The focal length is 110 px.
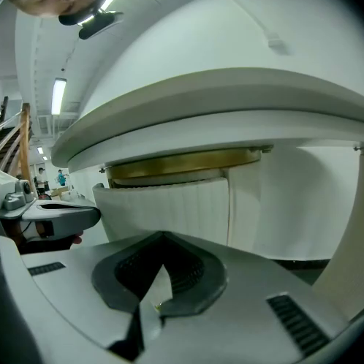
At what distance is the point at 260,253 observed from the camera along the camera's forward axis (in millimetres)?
579

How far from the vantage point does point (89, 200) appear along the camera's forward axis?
2.429 meters

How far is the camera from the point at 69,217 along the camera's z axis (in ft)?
0.295

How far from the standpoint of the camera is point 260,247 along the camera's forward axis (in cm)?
57.7

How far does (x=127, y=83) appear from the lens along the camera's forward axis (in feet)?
2.597

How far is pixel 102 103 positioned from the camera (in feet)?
3.649

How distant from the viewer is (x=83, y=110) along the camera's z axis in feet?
5.164
